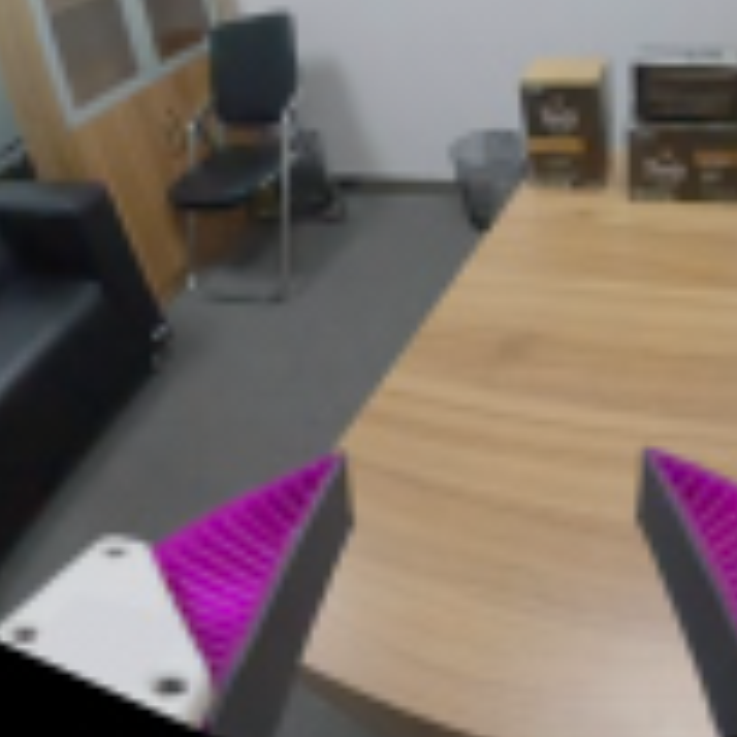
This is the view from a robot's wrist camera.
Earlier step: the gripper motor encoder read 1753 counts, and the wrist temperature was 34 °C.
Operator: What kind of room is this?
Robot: An office
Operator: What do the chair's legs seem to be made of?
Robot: Shiny metal
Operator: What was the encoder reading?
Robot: The gripper motor encoder read 1753 counts.
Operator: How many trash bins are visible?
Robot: One
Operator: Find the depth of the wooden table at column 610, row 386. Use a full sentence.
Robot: The camera's distance to the wooden table at column 610, row 386 comes out to 0.50 metres.
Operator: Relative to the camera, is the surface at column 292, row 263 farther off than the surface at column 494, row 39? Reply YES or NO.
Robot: YES
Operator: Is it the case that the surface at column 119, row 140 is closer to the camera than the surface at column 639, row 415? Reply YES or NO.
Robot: NO
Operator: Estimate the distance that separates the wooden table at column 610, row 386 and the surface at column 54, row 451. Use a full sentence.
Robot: From the wooden table at column 610, row 386 to the surface at column 54, row 451 it is 1.55 metres.
